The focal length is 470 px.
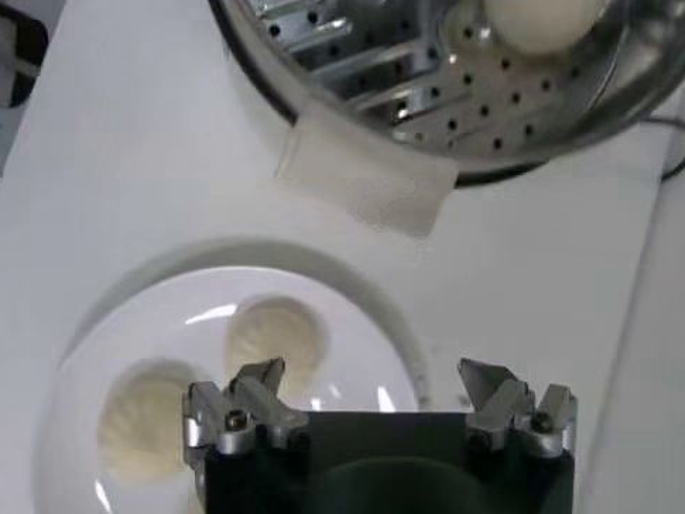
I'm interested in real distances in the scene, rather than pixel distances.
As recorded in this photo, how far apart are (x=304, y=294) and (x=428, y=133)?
0.176m

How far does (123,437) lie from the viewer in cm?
34.7

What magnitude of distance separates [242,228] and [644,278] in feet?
1.340

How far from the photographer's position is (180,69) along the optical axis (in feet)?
1.353

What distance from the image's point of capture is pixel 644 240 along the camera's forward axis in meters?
0.481

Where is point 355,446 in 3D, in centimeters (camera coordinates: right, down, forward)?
(0.4, 6.0, 14.8)

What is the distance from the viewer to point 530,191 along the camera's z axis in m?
0.463

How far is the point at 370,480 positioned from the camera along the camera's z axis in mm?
129

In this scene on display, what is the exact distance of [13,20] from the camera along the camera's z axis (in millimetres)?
827

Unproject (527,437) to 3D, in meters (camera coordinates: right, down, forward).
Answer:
(0.061, 0.059, 0.151)

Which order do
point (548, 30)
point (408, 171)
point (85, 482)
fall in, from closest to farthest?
1. point (408, 171)
2. point (548, 30)
3. point (85, 482)

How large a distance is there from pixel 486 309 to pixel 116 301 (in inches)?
13.22

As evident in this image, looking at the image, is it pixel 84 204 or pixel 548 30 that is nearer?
pixel 548 30

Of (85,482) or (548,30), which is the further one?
(85,482)

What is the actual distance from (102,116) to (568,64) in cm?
36.6

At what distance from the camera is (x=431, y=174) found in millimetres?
239

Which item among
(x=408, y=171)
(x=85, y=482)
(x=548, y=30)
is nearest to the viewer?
(x=408, y=171)

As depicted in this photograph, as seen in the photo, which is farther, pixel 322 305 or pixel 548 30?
pixel 322 305

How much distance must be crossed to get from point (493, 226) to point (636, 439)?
26.9cm

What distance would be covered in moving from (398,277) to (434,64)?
0.660ft

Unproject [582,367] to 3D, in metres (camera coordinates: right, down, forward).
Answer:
(0.243, 0.112, 0.465)

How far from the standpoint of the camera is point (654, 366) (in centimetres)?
47.7

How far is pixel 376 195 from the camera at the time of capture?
0.240 meters
